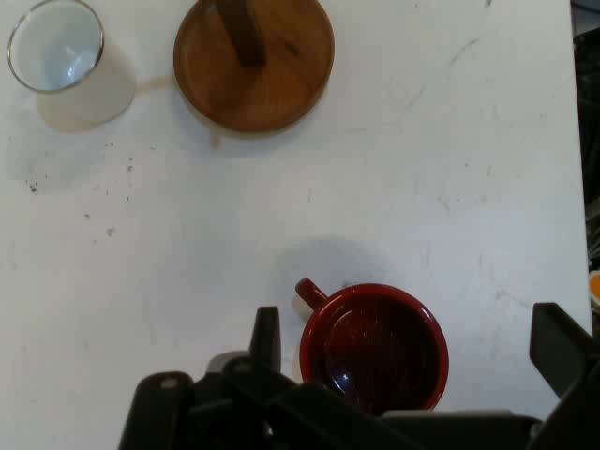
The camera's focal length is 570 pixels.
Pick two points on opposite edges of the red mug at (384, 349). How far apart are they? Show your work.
Real size ≈ 9.9 cm
Edges: (300, 343), (447, 355)
Apparent size = √((447 − 300)² + (355 − 343)²) = 147 px
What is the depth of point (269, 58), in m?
0.525
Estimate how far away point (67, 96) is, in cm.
48.7
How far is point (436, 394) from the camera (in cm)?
38.6
